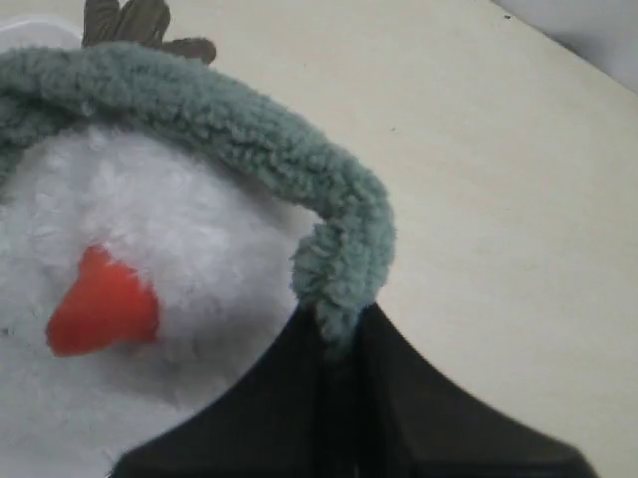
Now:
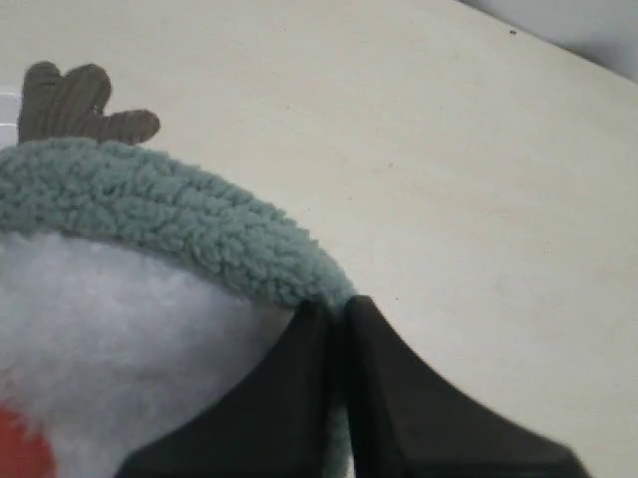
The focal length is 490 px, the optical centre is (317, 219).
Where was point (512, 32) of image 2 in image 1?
[506, 17]
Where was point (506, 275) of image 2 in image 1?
[488, 236]
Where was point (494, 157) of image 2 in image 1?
[484, 130]
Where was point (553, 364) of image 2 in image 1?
[522, 317]
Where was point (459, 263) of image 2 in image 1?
[448, 222]
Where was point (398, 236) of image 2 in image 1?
[397, 193]
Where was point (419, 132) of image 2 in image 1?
[420, 101]
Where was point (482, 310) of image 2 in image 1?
[466, 265]
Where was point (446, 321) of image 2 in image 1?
[434, 272]
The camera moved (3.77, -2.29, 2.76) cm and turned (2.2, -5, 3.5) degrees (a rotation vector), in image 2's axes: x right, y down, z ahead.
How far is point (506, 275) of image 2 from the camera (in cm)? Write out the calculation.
In image 1: (488, 236)
Lens distortion: small
Without the rotation = (488, 236) rotated by (-2.2, 5, -3.5) degrees = (539, 244)
Disparity in x = 539 - 506 = 33 px
Pixels from centre = 539 - 317 = 222 px
Depth = (focal length * move right - pixels from centre * move ahead) / disparity = (490 * 3.77 - 222 * 2.76) / 33 = (1847.3 - 612.72) / 33 = 1234.58 / 33 = 37.4 cm
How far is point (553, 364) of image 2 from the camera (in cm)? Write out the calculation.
In image 1: (522, 317)
Lens distortion: small
Without the rotation = (522, 317) rotated by (-2.2, 5, -3.5) degrees = (583, 327)
Disparity in y = 327 - 364 = -37 px
Pixels from centre = 327 - 219 = 108 px
Depth = (focal length * move down - pixels from centre * move ahead) / disparity = (490 * (-2.29) - 108 * 2.76) / (-37) = (-1122.1 - 298.08) / (-37) = -1420.18 / (-37) = 38.4 cm
